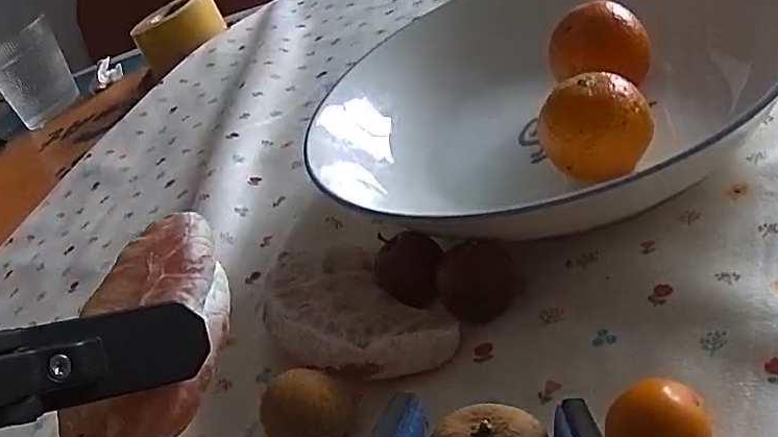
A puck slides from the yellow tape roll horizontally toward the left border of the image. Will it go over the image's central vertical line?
No

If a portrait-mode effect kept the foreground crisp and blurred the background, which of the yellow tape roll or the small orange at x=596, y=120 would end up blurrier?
The yellow tape roll

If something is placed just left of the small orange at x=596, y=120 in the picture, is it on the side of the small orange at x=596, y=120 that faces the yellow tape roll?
Yes

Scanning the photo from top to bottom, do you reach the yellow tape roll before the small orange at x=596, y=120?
Yes

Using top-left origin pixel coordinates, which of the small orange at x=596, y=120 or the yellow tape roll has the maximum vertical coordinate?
The small orange

